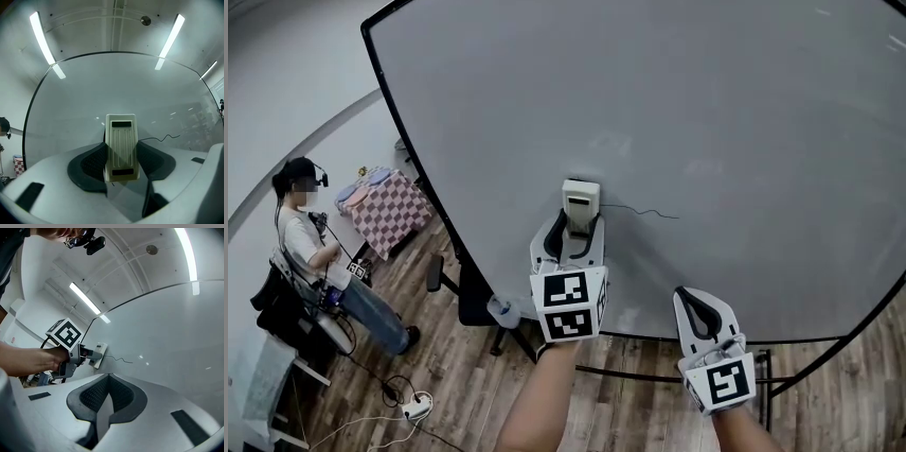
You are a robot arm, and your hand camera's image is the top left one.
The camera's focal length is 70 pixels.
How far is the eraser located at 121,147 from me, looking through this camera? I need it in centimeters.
9.7 centimeters.
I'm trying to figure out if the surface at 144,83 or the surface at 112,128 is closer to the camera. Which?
the surface at 112,128
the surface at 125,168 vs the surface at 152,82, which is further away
the surface at 152,82
